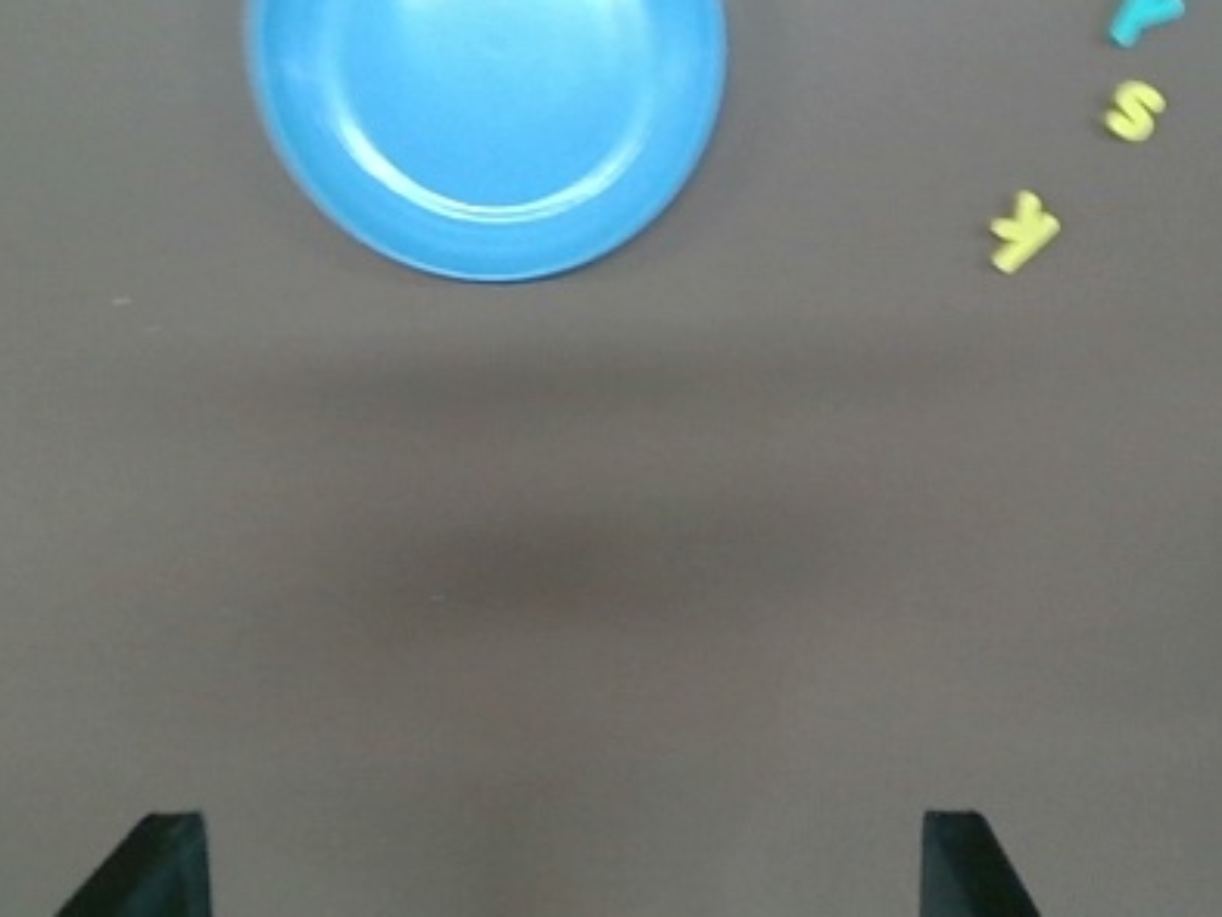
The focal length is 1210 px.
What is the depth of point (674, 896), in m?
0.639
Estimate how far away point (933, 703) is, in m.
0.617
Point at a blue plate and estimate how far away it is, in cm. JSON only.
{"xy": [487, 23], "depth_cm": 52.5}
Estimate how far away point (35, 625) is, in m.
0.590
